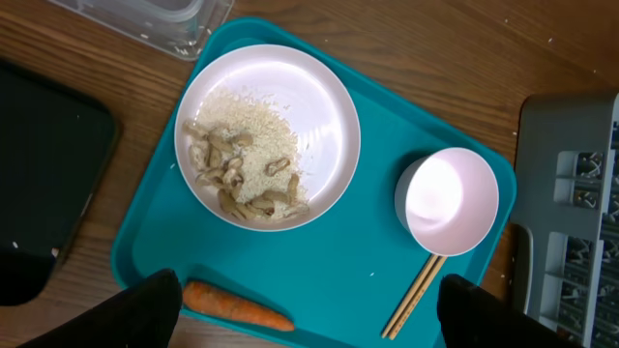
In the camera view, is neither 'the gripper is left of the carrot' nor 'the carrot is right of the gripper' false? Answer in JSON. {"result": "no"}
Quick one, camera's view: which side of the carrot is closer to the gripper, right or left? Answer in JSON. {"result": "right"}
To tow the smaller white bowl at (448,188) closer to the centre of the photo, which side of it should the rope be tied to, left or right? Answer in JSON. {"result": "left"}
